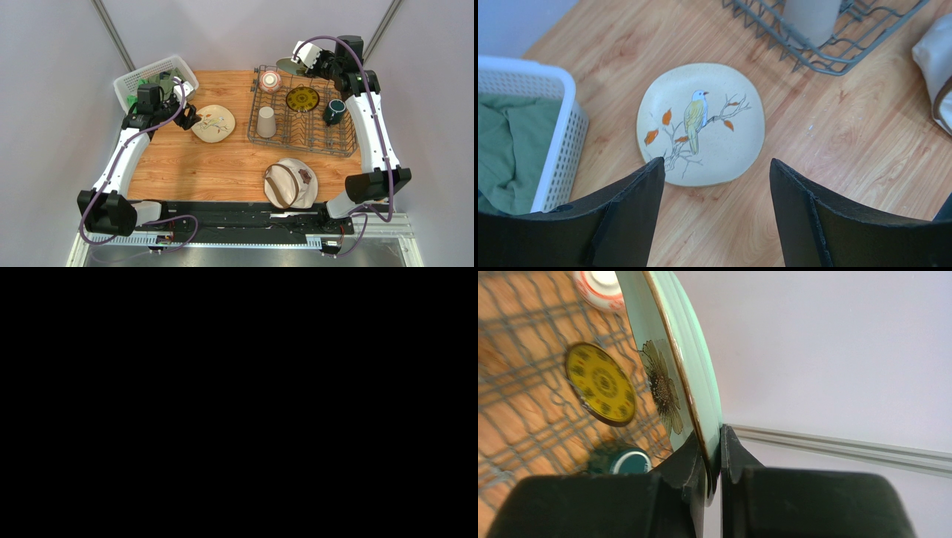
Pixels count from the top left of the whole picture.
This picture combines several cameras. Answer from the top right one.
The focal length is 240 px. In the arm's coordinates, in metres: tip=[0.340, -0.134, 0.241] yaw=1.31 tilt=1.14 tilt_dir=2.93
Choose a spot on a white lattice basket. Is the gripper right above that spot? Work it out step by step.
White lattice basket: pixel (561, 139)
Where the gripper would land: (733, 186)
Error right in the picture ~ -0.206 m
Error up in the picture ~ 0.050 m
Picture right, in the arm's axes = (cos(yaw), sin(yaw)) = (cos(1.31), sin(1.31)) = (0.258, 0.966)
Picture up, in the arm's axes = (-sin(yaw), cos(yaw)) = (-0.966, 0.258)
Move = error right * picture right + error up * picture up = -0.206 * (0.258, 0.966) + 0.050 * (-0.966, 0.258) = (-0.101, -0.186) m
Goal = tip + move = (0.340, -0.134) + (-0.101, -0.186) = (0.239, -0.320) m
Length of the move = sqrt((-0.101)**2 + (-0.186)**2) = 0.212 m
Lined up (within 0.02 m)? 0.212 >= 0.02, so no
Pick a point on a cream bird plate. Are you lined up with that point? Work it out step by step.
Cream bird plate: pixel (701, 122)
Where the gripper would land: (733, 186)
Error right in the picture ~ -0.050 m
Error up in the picture ~ 0.098 m
Picture right, in the arm's axes = (cos(yaw), sin(yaw)) = (cos(1.31), sin(1.31)) = (0.258, 0.966)
Picture up, in the arm's axes = (-sin(yaw), cos(yaw)) = (-0.966, 0.258)
Move = error right * picture right + error up * picture up = -0.050 * (0.258, 0.966) + 0.098 * (-0.966, 0.258) = (-0.108, -0.023) m
Goal = tip + move = (0.340, -0.134) + (-0.108, -0.023) = (0.232, -0.157) m
Length of the move = sqrt((-0.108)**2 + (-0.023)**2) = 0.110 m
Lined up (within 0.02 m)? 0.110 >= 0.02, so no
